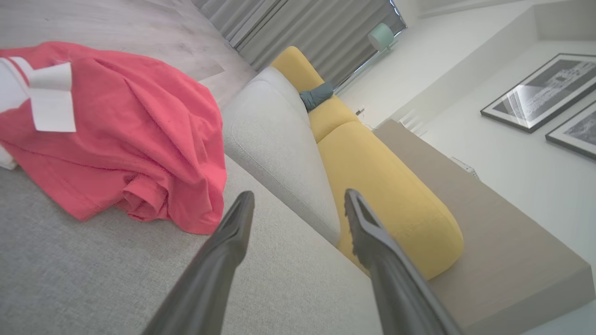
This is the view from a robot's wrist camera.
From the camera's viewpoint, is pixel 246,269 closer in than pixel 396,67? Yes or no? Yes
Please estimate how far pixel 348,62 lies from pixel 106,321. 3.90 m
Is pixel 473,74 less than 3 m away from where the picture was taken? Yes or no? Yes
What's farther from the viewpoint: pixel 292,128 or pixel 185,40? Pixel 185,40
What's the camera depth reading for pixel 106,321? 0.16 m
